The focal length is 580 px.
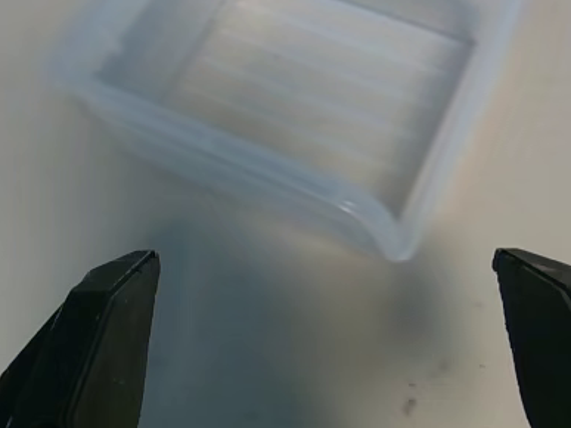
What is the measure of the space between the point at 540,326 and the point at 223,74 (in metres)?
0.112

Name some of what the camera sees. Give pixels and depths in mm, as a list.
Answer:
- box (291, 58): 172 mm

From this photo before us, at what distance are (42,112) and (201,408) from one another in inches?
3.97

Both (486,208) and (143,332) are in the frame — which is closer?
(143,332)

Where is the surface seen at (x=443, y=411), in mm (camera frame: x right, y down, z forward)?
(35, 44, 127)

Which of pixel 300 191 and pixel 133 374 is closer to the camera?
pixel 133 374

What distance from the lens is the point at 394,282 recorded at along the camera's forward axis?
0.141 metres

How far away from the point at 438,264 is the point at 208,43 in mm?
95

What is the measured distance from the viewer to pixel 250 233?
0.493 feet

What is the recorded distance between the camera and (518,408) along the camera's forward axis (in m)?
0.126

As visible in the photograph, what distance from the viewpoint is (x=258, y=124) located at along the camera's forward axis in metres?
0.162

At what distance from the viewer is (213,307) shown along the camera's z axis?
5.62 inches

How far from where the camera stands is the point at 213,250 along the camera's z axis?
149 mm

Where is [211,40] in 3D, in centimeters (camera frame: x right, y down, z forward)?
(-2.2, -5.2, 17.7)

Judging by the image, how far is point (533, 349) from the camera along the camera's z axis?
0.102 metres

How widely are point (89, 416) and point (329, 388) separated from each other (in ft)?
0.220

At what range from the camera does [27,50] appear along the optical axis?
18.5 centimetres
